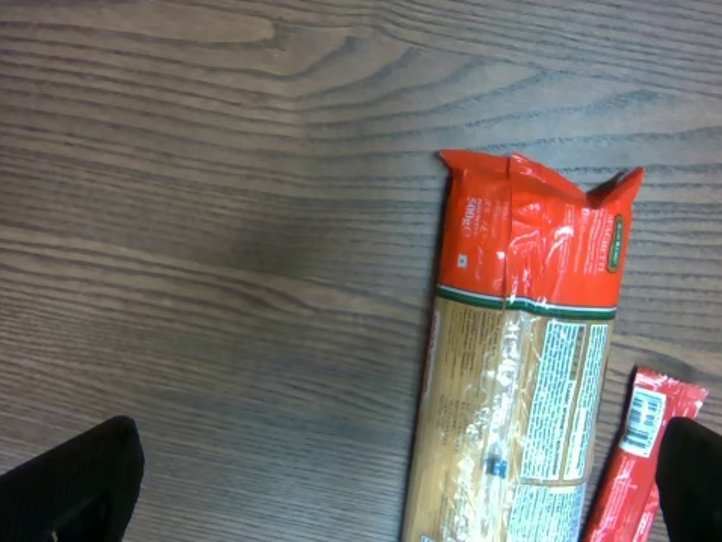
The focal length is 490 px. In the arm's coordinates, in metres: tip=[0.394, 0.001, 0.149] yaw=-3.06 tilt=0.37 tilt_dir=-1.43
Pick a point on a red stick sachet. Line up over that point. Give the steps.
Red stick sachet: at (668, 399)
Spot straight below the gripper: (399, 311)
Gap right in the image ≈ 0.135 m
Gap up in the image ≈ -0.042 m
Image right, in the arm's axes = (cos(yaw), sin(yaw)) = (cos(-3.06), sin(-3.06)) = (-0.997, -0.082)
Image up, in the arm's axes = (-sin(yaw), cos(yaw)) = (0.082, -0.997)
Move = gap right · image right + gap up · image up = 0.135 · (-0.997, -0.082) + (-0.042) · (0.082, -0.997) = (-0.138, 0.031) m
Goal = tip + move = (0.394, 0.001) + (-0.138, 0.031) = (0.256, 0.032) m
Length of the move = √((-0.138)² + 0.031²) = 0.141 m
Already lined up (within 0.02 m)? 0.141 ≥ 0.02, so no
